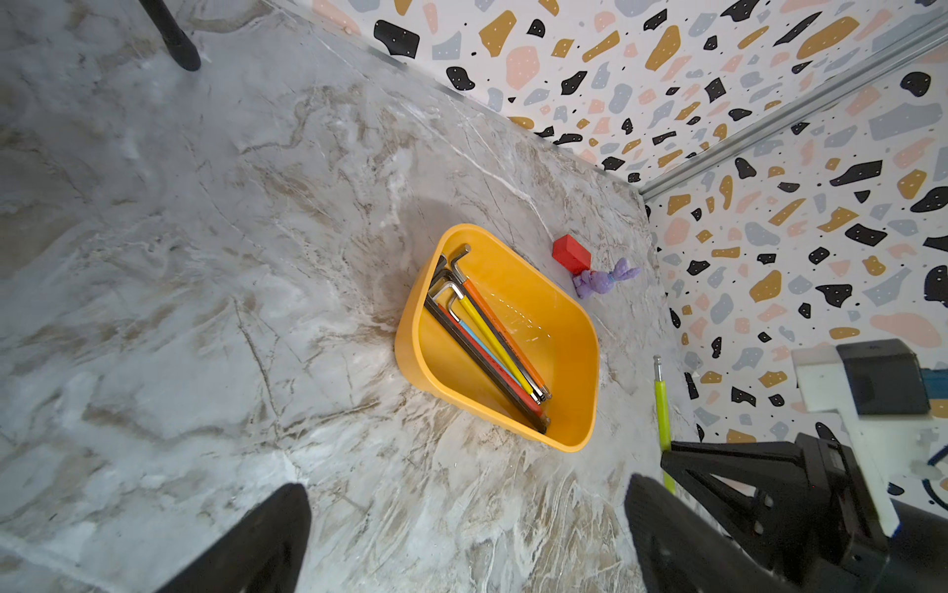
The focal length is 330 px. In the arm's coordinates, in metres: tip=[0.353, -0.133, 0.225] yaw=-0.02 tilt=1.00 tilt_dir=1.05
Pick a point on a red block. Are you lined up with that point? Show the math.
Red block: pixel (571, 254)
Spot straight below the gripper: (303, 463)
Gap right in the picture: about 0.315 m
Gap up in the picture: about 0.254 m
Picture right, in the arm's axes = (cos(yaw), sin(yaw)) = (cos(-0.02), sin(-0.02)) = (1.000, -0.020)
Picture up, in the arm's axes = (-sin(yaw), cos(yaw)) = (0.020, 1.000)
Move = gap right * picture right + gap up * picture up = 0.315 * (1.000, -0.020) + 0.254 * (0.020, 1.000) = (0.320, 0.248) m
New position = tip + move = (0.353, -0.133) + (0.320, 0.248) = (0.673, 0.115) m
Distance to move = sqrt(0.320^2 + 0.248^2) = 0.405 m
Lined up (within 0.02 m)? 0.405 >= 0.02, so no
